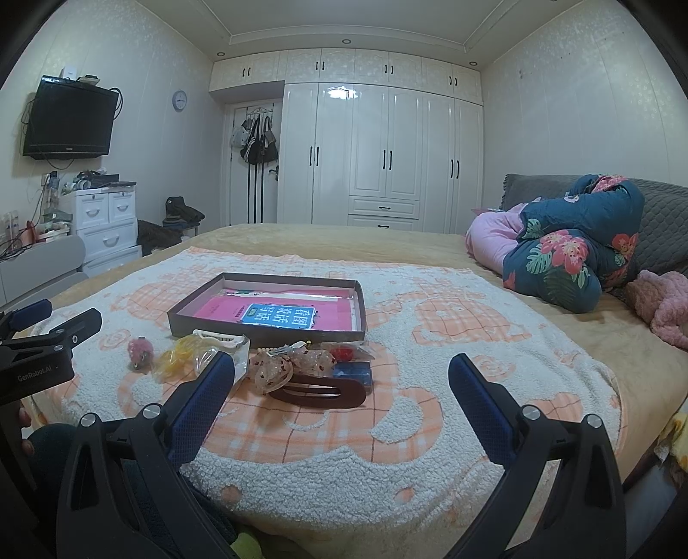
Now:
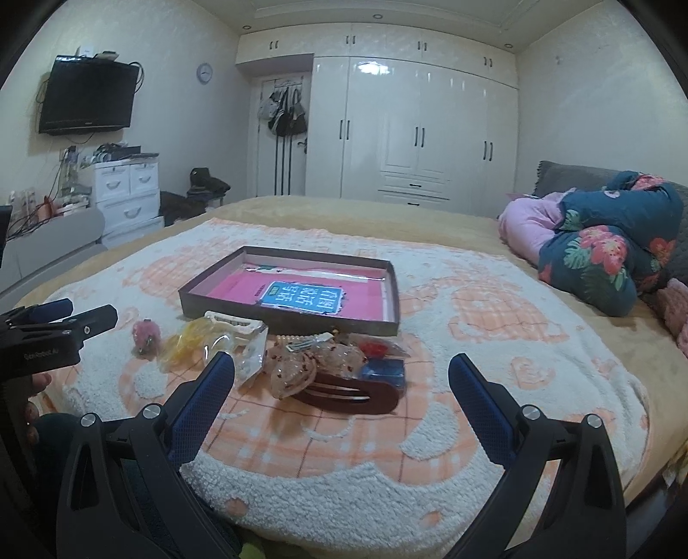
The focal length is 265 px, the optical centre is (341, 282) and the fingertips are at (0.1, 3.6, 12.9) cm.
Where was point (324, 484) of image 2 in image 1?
[306, 467]
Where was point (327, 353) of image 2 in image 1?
[302, 356]
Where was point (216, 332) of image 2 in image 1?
[204, 346]
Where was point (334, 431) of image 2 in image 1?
[312, 423]
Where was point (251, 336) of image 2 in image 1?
[235, 349]
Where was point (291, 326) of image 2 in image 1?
[269, 339]
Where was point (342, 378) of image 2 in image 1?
[315, 377]
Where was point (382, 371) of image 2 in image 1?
[350, 371]
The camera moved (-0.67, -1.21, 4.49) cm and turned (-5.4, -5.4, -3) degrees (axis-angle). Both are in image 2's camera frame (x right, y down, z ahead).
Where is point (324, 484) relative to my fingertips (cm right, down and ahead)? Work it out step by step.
Match in image 1: (306, 467)
Lens distortion: too large to triangulate
Depth ≈ 14.9 cm
Right of the camera ≈ -1.2 cm
Down from the camera ≈ 14.5 cm
Offset = (right, down, depth) - fingertips = (-1.2, 14.5, 14.9) - (0.1, 3.6, 12.9) = (-1.3, 10.9, 2.0) cm
Between the fingers? no
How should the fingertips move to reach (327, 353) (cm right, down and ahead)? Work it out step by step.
Match in image 1: (302, 356)
Lens distortion: small
Corrected for the turn = (302, 356) rotated by (5.4, 5.4, 3) degrees = (325, 328)
Parallax in y = 328 - 353 = -25 px
Pixels from centre = 328 - 282 = 46 px
Depth = (focal length * move down - pixels from centre * move ahead) / parallax = (265 * (-1.21) - 46 * 4.49) / (-25) = (-320.65 - 206.54) / (-25) = -527.19 / (-25) = 21.1 cm
Right of the camera = (x - centre x) * depth / focal length = (327 - 341) * 21.1 / 265 = -1.1 cm
Down from the camera = (y - centre y) * depth / focal length = (353 - 282) * 21.1 / 265 = 5.7 cm
Offset = (right, down, depth) - fingertips = (-1.1, 5.7, 21.1) - (0.1, 3.6, 12.9) = (-1.2, 2.1, 8.2) cm
Between the fingers? no
